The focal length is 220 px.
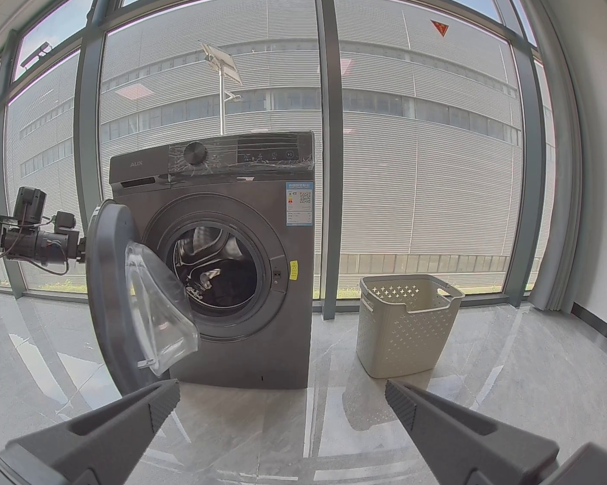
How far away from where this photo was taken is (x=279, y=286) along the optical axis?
0.603 m

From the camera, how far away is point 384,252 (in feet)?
4.123

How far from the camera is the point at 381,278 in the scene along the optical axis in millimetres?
920

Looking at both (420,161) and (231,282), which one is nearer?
(231,282)

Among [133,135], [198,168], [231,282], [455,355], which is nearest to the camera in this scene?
[198,168]

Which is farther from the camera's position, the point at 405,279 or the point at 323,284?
the point at 323,284

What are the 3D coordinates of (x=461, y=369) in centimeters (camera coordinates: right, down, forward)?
(71.2, 52.3, 77.1)

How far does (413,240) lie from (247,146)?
43.02 inches

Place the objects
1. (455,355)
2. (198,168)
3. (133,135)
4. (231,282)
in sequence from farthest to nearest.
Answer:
1. (133,135)
2. (455,355)
3. (231,282)
4. (198,168)

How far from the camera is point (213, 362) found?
0.647 meters

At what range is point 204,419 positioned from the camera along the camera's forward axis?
53.3 centimetres

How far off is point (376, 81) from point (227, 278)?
120.7cm

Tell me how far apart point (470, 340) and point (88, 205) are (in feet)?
7.595

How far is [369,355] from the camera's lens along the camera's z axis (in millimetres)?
775

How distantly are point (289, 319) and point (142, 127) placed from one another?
4.350 ft

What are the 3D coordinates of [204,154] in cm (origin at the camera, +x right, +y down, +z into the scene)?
(-23.7, -22.3, 50.2)

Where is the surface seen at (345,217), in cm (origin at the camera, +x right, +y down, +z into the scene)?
(22.0, -13.3, 118.8)

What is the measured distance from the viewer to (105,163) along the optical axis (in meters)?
1.052

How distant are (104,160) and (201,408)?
150.1 cm

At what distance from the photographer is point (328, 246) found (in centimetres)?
111.6

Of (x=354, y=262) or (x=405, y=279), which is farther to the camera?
(x=354, y=262)

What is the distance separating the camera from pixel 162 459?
0.364m

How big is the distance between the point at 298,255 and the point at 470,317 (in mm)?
1311
